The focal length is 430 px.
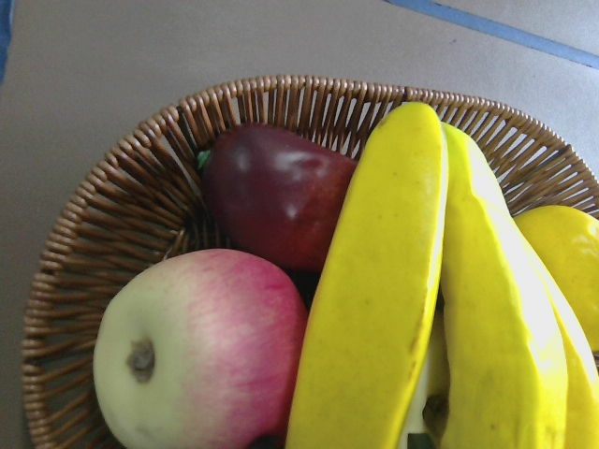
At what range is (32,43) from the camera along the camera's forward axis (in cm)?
20.1

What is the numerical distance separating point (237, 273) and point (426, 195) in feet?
0.214

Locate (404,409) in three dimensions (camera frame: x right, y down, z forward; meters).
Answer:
(0.028, 0.050, 0.116)

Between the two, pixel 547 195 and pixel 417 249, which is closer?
pixel 417 249

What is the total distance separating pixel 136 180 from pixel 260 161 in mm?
54

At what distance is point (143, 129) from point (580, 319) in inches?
8.38

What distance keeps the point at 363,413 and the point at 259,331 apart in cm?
3.8

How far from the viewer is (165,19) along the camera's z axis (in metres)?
0.221

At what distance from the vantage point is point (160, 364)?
0.413 feet

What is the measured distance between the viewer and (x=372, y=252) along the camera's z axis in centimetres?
12.9

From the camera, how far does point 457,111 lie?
222 mm

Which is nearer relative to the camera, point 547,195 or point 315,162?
point 315,162

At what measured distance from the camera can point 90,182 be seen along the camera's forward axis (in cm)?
16.6

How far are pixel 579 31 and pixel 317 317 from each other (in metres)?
0.313

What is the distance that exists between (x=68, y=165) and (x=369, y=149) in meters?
0.143

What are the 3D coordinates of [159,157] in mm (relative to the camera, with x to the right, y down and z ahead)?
(-59, -27, 181)

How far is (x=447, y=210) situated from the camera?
143 millimetres

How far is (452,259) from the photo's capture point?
13.6 centimetres

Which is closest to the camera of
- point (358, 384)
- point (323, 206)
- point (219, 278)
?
point (358, 384)

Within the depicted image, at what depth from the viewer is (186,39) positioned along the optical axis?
0.223 meters

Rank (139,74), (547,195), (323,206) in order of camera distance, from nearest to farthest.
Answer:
(323,206) < (139,74) < (547,195)

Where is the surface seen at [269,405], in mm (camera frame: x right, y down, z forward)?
(-9, 54, 129)

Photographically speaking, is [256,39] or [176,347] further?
[256,39]
